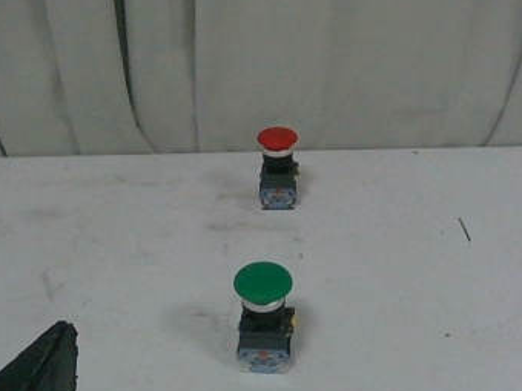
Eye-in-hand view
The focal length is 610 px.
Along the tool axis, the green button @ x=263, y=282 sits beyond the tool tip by 23.6 cm.
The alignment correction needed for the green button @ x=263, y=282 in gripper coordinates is 0.2 cm to the left and 18.2 cm down.
